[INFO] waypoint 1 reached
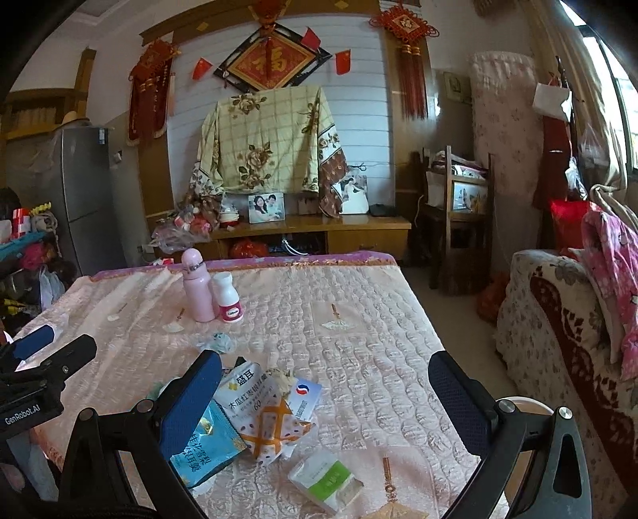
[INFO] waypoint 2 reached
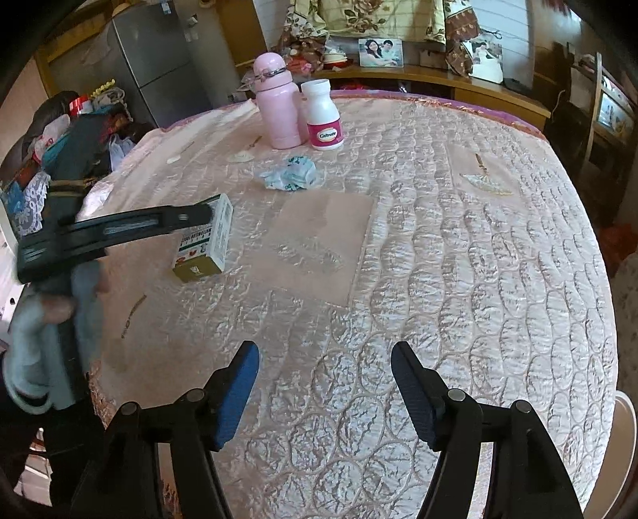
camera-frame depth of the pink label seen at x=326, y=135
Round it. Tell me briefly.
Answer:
That's 0.31 m.
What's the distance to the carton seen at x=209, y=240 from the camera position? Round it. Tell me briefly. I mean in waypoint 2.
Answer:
I'd say 0.22 m.
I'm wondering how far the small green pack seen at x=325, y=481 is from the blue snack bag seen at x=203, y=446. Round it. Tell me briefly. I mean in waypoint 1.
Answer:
About 0.14 m.
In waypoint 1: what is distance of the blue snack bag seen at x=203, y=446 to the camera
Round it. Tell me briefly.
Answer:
It's 0.21 m away.
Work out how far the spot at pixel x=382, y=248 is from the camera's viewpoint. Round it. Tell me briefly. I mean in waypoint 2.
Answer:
It's 0.21 m away.
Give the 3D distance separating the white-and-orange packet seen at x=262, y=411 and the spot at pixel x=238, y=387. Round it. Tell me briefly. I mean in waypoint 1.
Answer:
Close to 0.05 m.
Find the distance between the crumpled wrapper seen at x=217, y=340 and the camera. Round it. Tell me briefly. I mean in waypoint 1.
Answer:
0.41 m from the camera.
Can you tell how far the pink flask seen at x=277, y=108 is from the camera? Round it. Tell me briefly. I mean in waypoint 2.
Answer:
Roughly 0.29 m from the viewpoint.
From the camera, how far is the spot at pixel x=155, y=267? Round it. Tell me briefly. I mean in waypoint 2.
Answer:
About 0.26 m.
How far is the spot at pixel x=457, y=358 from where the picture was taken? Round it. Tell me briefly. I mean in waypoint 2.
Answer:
0.15 m, roughly.
